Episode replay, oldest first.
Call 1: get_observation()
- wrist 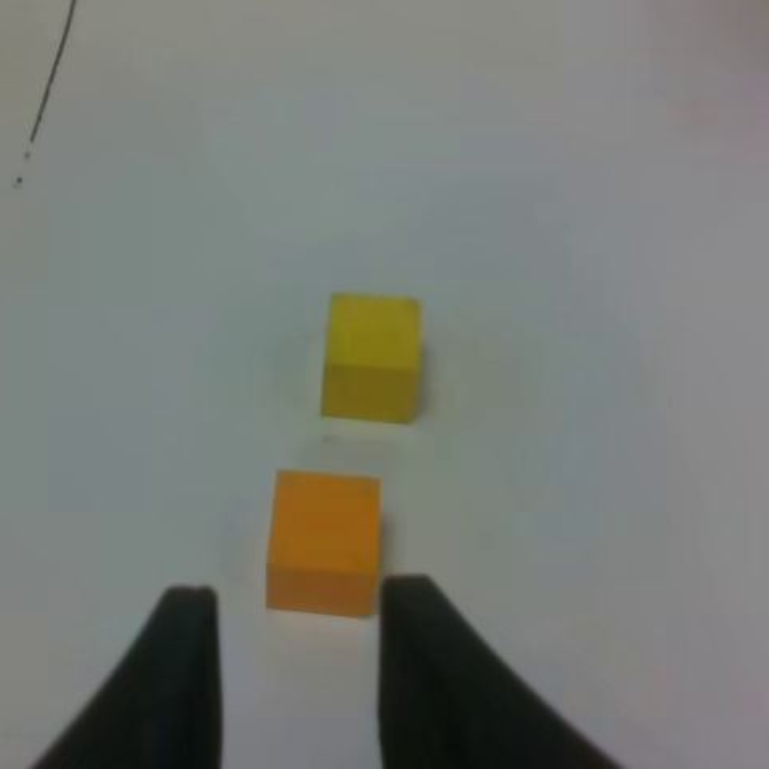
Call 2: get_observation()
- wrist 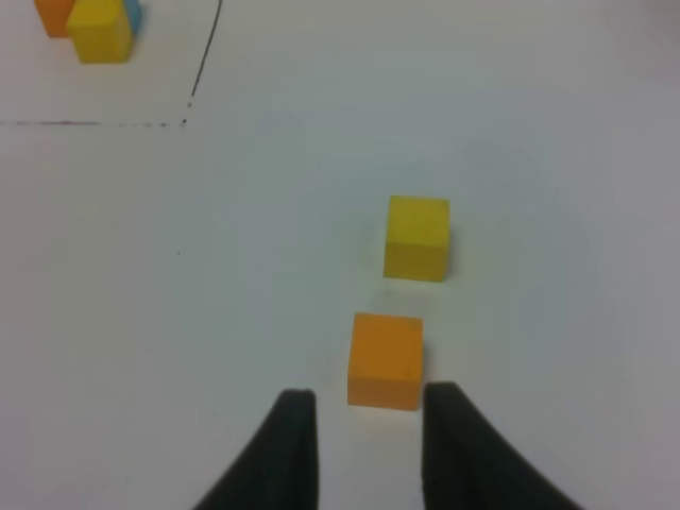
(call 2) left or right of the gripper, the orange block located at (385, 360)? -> Right
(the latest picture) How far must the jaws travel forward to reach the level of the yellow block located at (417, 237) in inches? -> 11.2 inches
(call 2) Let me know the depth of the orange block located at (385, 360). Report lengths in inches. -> 14.3 inches
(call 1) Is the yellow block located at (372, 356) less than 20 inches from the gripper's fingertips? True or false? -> True
